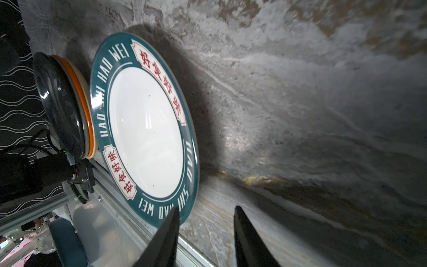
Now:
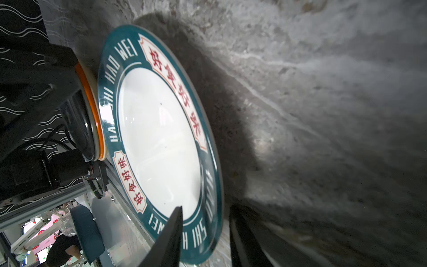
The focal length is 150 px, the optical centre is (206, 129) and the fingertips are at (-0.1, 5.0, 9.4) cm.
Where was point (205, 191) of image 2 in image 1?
[186, 160]
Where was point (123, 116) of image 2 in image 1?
[115, 111]
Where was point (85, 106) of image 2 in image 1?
[76, 103]
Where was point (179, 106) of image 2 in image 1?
[164, 94]
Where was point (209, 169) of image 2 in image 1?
[188, 140]
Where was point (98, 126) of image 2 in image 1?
[89, 122]
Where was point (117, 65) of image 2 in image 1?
[109, 65]
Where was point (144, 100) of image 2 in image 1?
[135, 95]
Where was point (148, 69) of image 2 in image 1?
[138, 68]
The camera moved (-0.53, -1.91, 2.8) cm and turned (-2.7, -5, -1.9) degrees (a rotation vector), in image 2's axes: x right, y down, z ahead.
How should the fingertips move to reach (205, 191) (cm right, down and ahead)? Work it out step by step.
Match in image 1: (186, 160)
Lens distortion: small
Corrected for the turn = (186, 160) rotated by (2.7, 5, 1.9) degrees = (198, 152)
Disparity in y = 152 - 191 = -39 px
Pixels from centre = 152 - 129 = 23 px
Depth = (focal length * move down - pixels from centre * move ahead) / disparity = (150 * (-1.91) - 23 * 2.8) / (-39) = (-286.5 - 64.4) / (-39) = -350.9 / (-39) = 9.0 cm
Right of the camera ≈ 0.0 cm
Down from the camera ≈ 3.5 cm
Offset = (right, down, depth) - fingertips = (0.0, 3.5, 9.0) - (-0.1, 5.0, 9.4) = (0.1, -1.5, -0.4) cm
Between the fingers? maybe
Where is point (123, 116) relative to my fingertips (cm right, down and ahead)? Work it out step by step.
Match in image 1: (115, 111)
Lens distortion: small
Corrected for the turn = (115, 111) rotated by (2.7, 5, 1.9) degrees = (132, 102)
Disparity in y = 102 - 116 = -14 px
Pixels from centre = 102 - 129 = -27 px
Depth = (focal length * move down - pixels from centre * move ahead) / disparity = (150 * (-1.91) - (-27) * 2.8) / (-14) = (-286.5 - (-75.6)) / (-14) = -210.9 / (-14) = 15.1 cm
Right of the camera = (x - centre x) * depth / focal length = (123 - 206) * 15.1 / 150 = -8.4 cm
Down from the camera = (y - centre y) * depth / focal length = (116 - 129) * 15.1 / 150 = -1.3 cm
Offset = (right, down, depth) - fingertips = (-8.4, -1.3, 15.1) - (-0.1, 5.0, 9.4) = (-8.3, -6.3, 5.7) cm
Between the fingers? no
